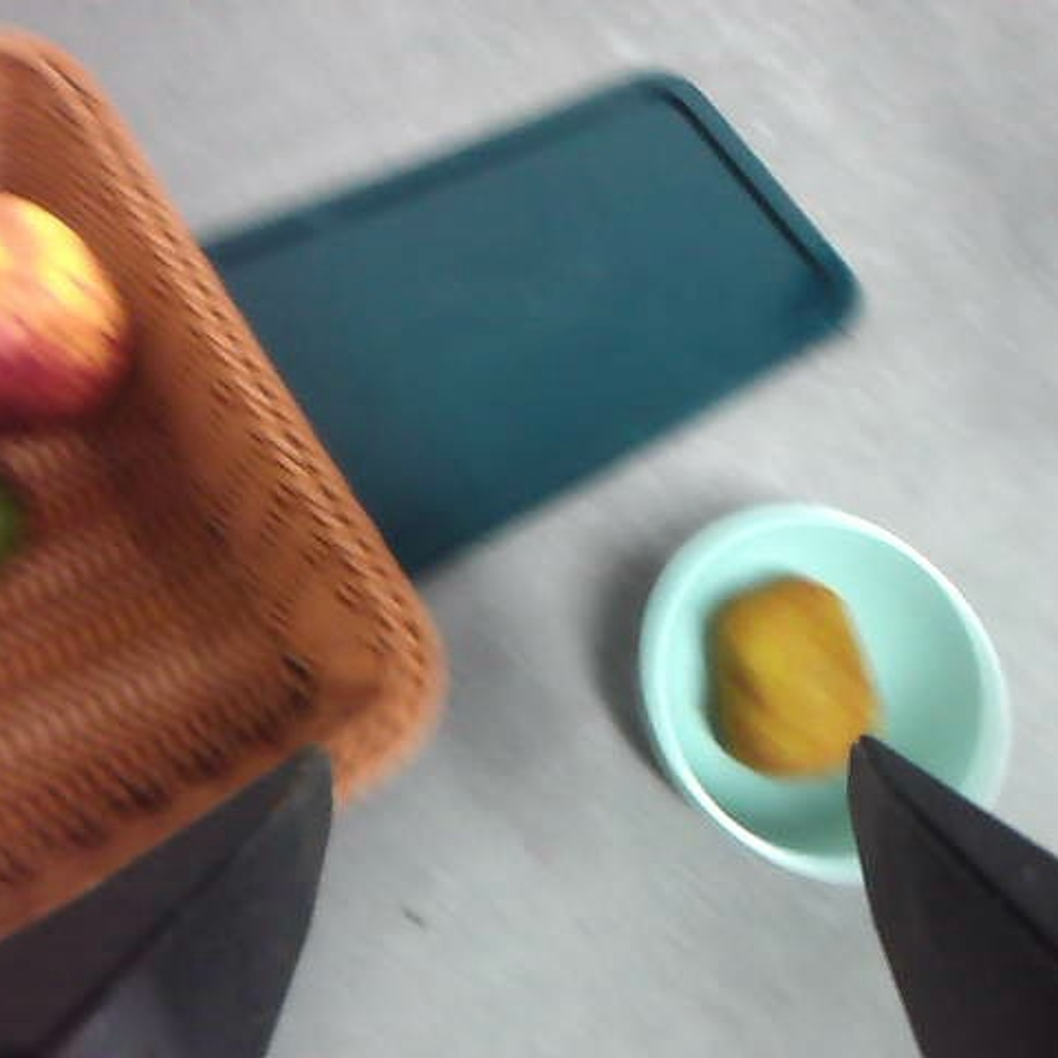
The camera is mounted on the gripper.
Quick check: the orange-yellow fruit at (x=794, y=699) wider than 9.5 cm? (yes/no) No
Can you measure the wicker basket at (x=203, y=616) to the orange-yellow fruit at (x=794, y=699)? 19.8 cm
